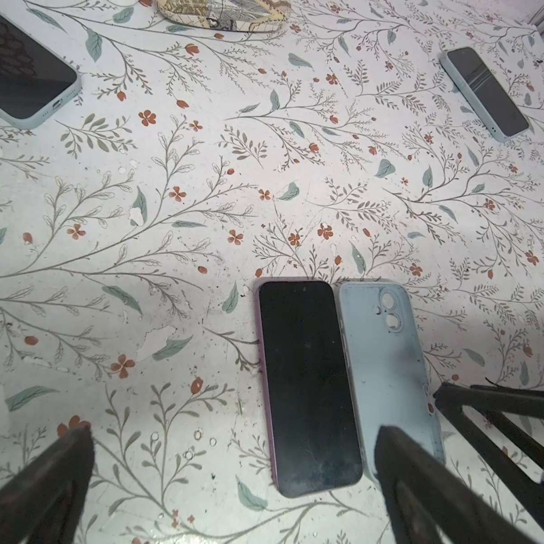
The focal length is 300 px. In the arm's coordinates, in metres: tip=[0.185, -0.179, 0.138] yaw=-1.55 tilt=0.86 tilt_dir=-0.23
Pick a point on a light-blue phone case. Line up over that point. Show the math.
Light-blue phone case: pixel (382, 350)
Going straight down, the gripper lands at: (187, 413)
Gap right in the picture ≈ 0.170 m
Gap up in the picture ≈ 0.044 m
Picture right, in the arm's axes = (cos(yaw), sin(yaw)) = (cos(-1.55), sin(-1.55)) = (0.021, -1.000)
Picture up, in the arm's axes = (-sin(yaw), cos(yaw)) = (1.000, 0.021)
Move = gap right * picture right + gap up * picture up = 0.170 * (0.021, -1.000) + 0.044 * (1.000, 0.021) = (0.048, -0.169) m
New position = tip + move = (0.185, -0.179) + (0.048, -0.169) = (0.233, -0.348) m
Length of the move = sqrt(0.048^2 + (-0.169)^2) = 0.176 m
Lined up before the move (within 0.02 m)? 0.176 >= 0.02, so no
